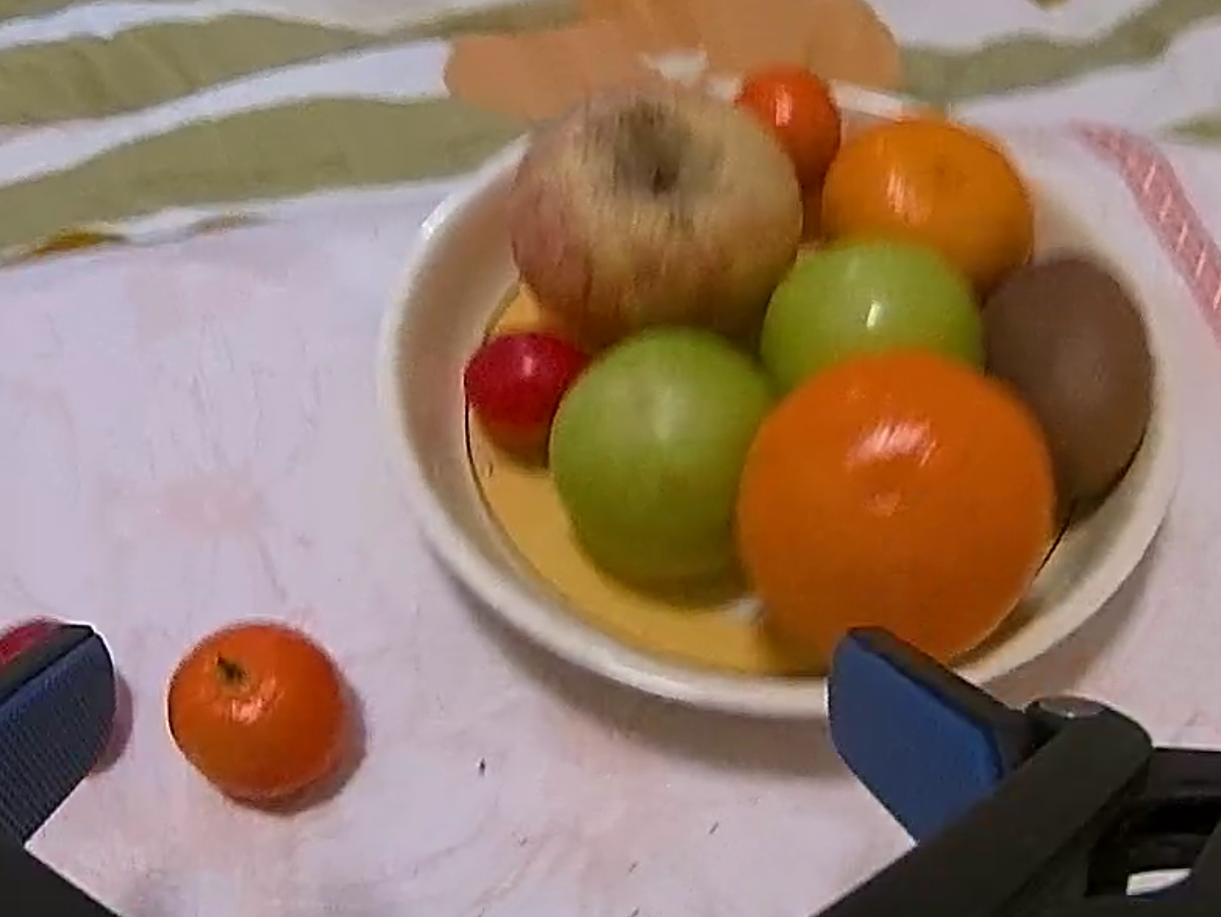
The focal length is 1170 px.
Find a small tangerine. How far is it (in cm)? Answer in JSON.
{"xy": [259, 708], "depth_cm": 23.1}
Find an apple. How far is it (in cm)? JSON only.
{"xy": [658, 216], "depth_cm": 26.4}
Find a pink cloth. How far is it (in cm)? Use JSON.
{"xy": [166, 466], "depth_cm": 31.1}
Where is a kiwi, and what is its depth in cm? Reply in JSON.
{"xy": [1071, 356], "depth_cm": 24.2}
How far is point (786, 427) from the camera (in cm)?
21.4
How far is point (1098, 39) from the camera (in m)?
0.650
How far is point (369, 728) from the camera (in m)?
0.253
